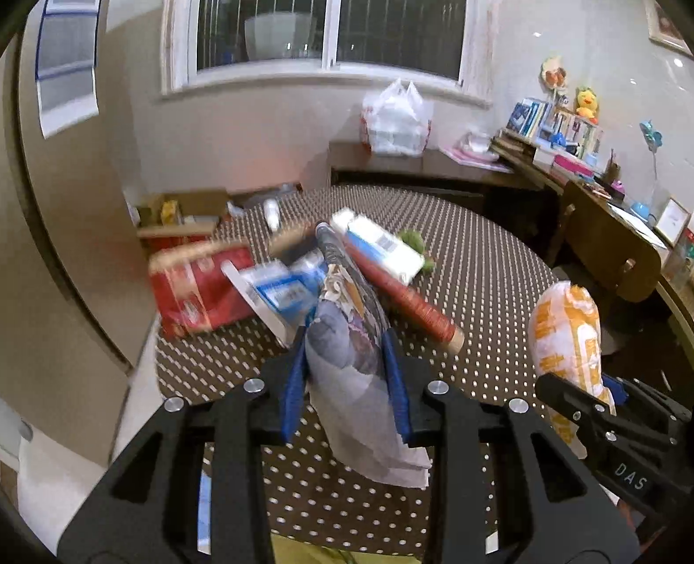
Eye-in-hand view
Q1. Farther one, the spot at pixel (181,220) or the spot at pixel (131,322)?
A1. The spot at pixel (181,220)

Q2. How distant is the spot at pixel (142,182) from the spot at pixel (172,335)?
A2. Approx. 1.387 meters

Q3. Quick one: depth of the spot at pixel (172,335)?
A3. Approx. 0.234 meters

